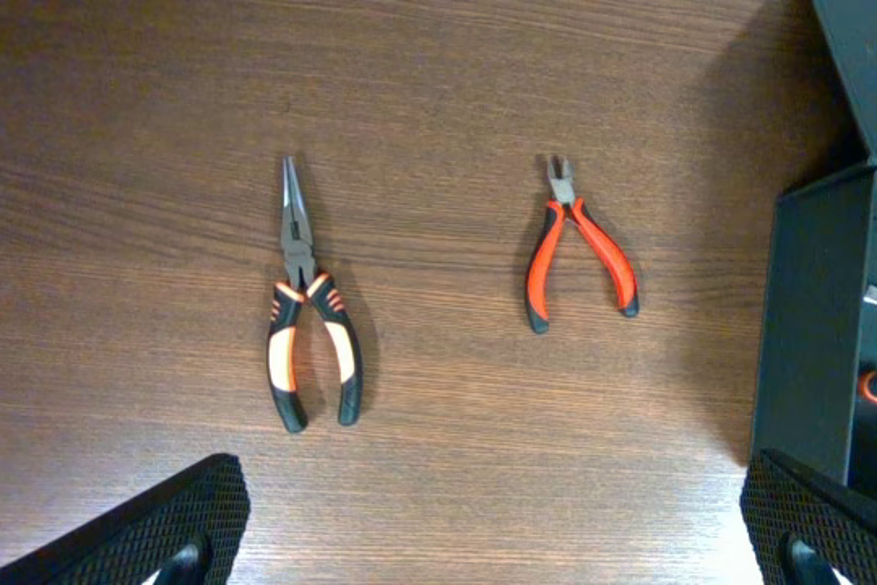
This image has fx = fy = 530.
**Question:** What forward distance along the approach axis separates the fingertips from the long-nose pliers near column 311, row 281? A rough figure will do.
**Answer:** The long-nose pliers near column 311, row 281 is 21 cm ahead.

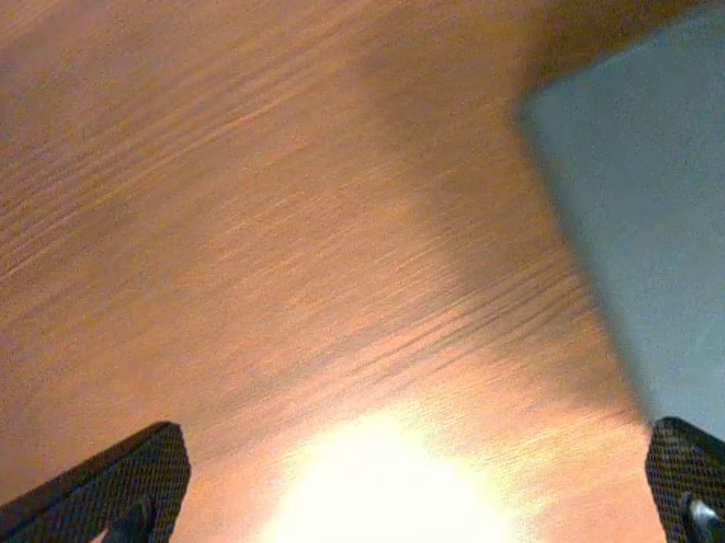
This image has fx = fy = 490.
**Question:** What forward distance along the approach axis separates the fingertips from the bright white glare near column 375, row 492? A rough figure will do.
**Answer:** The bright white glare near column 375, row 492 is 14 cm ahead.

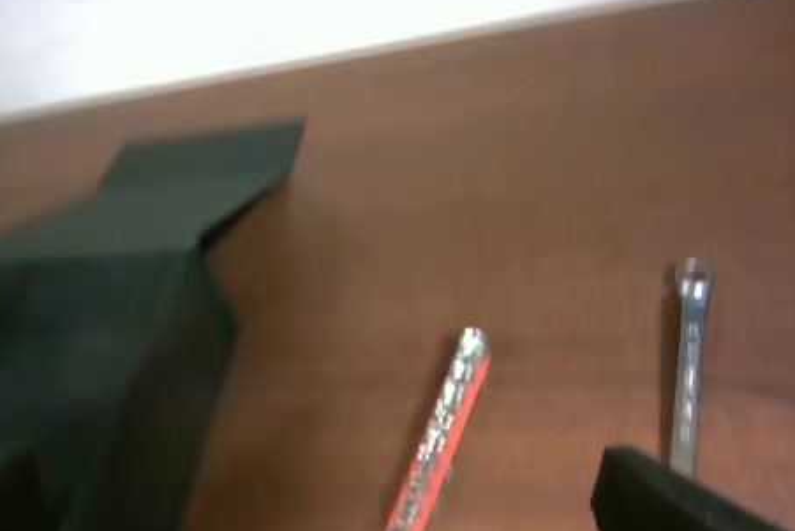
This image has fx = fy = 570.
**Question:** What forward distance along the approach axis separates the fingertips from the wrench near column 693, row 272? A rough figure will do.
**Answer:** The wrench near column 693, row 272 is 23 cm ahead.

